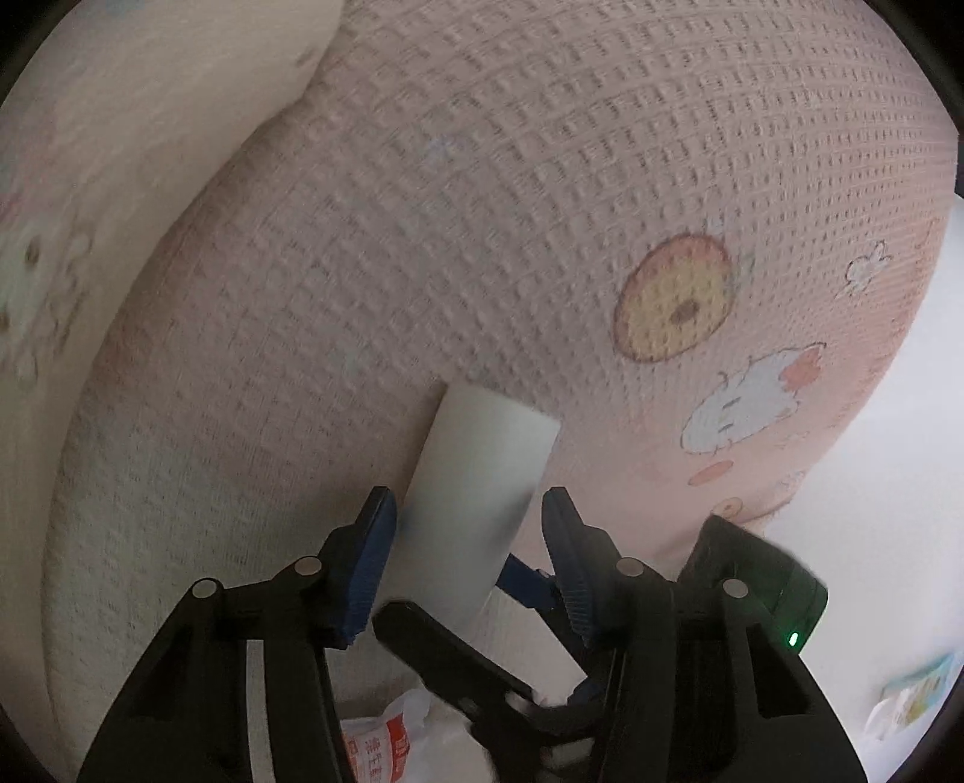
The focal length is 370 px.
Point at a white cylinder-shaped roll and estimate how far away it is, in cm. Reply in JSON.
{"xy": [487, 447], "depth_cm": 11.8}
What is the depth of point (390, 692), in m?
0.125
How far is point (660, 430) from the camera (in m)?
0.222
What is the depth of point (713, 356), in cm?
17.4
